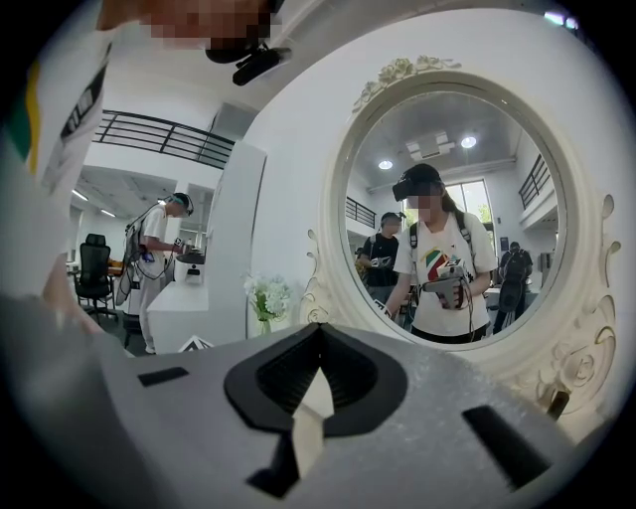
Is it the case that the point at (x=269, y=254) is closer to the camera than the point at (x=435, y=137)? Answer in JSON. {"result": false}
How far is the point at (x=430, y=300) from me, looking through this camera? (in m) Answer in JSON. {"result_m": 0.218}
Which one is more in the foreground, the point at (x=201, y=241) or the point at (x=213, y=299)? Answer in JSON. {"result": "point at (x=213, y=299)"}
